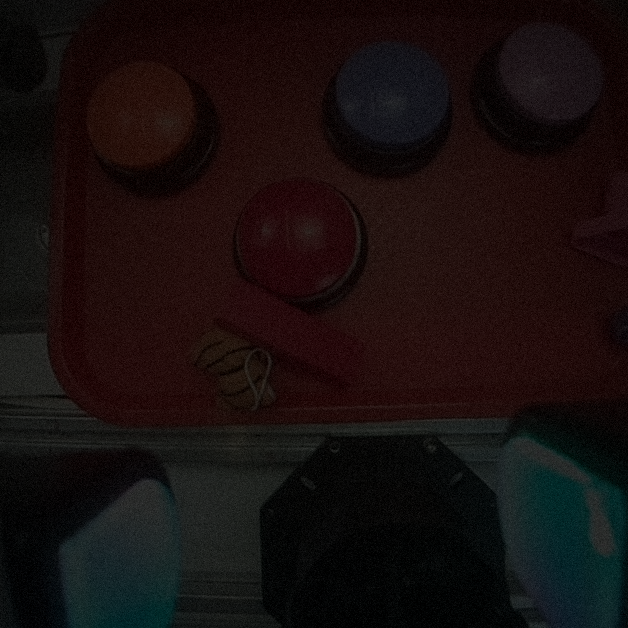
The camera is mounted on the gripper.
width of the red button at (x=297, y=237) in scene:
81 mm
